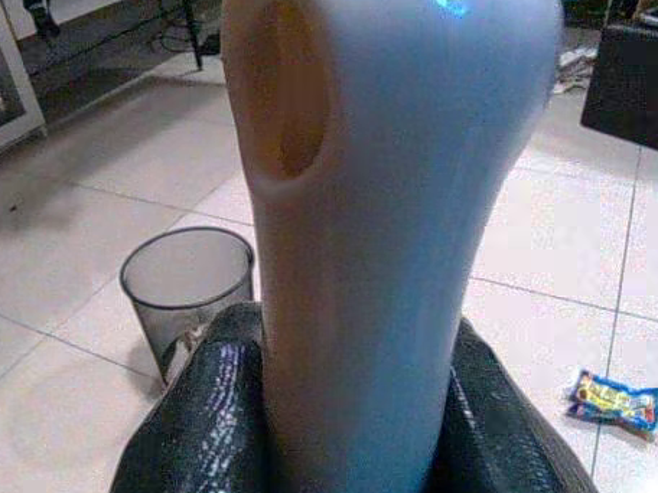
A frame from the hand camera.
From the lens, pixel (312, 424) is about 6.0 centimeters away.
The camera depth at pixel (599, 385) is 106.0 centimeters.
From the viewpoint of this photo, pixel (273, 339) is 6.1 centimeters away.
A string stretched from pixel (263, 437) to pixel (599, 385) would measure 112.9 centimeters.
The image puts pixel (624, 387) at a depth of 105.2 centimeters.
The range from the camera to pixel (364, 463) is 6.0 centimeters.
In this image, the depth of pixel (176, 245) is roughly 107.3 centimeters.
